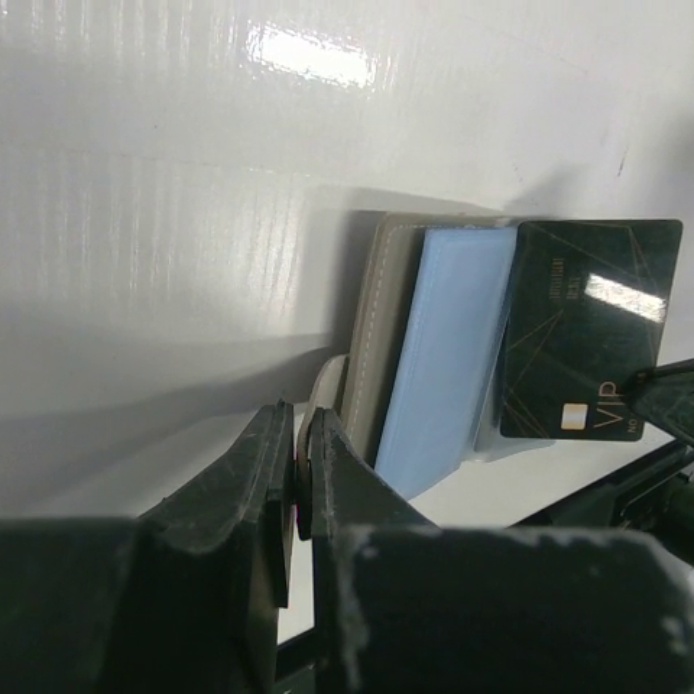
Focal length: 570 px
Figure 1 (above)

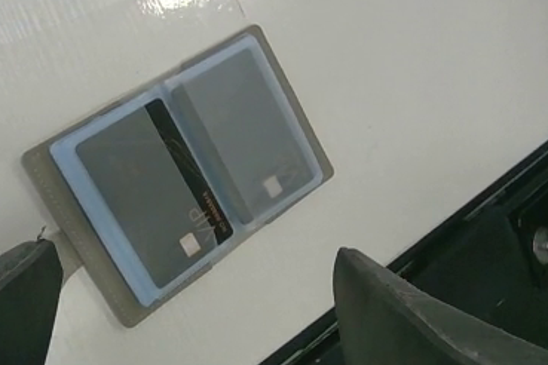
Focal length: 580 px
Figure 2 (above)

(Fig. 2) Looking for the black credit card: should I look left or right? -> left
